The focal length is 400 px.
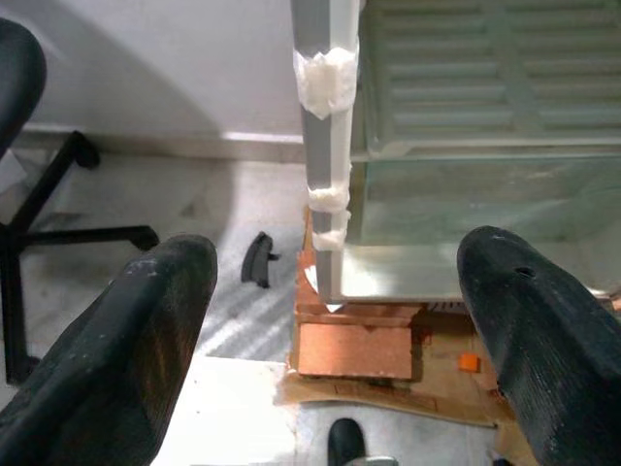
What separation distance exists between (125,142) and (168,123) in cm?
12.9

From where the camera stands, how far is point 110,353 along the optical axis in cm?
5.6

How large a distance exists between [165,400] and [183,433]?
72.9 cm

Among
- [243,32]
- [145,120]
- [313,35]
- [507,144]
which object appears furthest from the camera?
[145,120]

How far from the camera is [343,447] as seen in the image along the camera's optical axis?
0.671m

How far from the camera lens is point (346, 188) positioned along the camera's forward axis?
31.4 cm

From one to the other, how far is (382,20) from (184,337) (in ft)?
1.483

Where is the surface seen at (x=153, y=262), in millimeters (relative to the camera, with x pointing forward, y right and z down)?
(74, -29, 6)

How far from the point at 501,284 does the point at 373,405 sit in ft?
2.278

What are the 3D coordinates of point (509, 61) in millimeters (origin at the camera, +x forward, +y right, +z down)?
(410, 205, -178)

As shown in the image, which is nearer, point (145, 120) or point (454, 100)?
point (454, 100)

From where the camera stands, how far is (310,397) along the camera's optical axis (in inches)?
27.24

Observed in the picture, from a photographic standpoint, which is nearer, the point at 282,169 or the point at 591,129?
the point at 591,129

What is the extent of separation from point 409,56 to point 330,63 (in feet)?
0.845

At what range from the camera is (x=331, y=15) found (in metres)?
0.178

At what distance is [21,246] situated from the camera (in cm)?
83.3

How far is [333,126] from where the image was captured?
0.238 metres

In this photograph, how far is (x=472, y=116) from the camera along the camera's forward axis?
38.3cm

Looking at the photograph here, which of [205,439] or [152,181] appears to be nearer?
[205,439]

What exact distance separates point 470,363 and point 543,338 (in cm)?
72.7

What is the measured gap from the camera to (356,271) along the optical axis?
1.870 ft

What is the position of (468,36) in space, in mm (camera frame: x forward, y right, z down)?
(425, 168, -212)

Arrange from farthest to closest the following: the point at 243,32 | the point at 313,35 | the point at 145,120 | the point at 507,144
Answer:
the point at 145,120 → the point at 243,32 → the point at 507,144 → the point at 313,35
